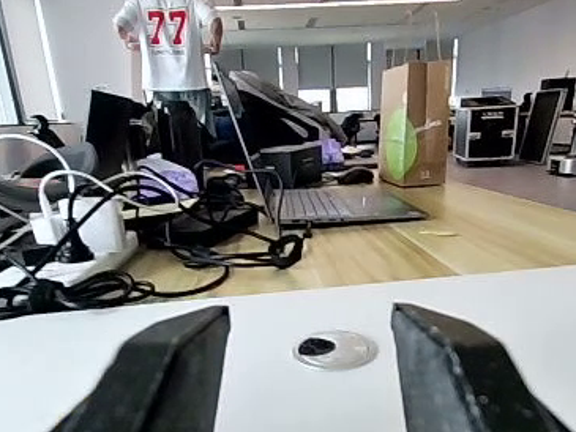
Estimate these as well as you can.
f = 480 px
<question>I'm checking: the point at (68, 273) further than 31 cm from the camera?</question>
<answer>Yep.</answer>
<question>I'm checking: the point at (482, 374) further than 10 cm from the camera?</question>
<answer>Nope.</answer>
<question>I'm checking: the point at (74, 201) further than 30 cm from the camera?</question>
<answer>Yep.</answer>
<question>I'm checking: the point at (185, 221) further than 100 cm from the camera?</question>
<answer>Nope.</answer>
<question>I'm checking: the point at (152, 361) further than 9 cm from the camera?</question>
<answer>Nope.</answer>
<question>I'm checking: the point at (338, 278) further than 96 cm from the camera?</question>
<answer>Nope.</answer>
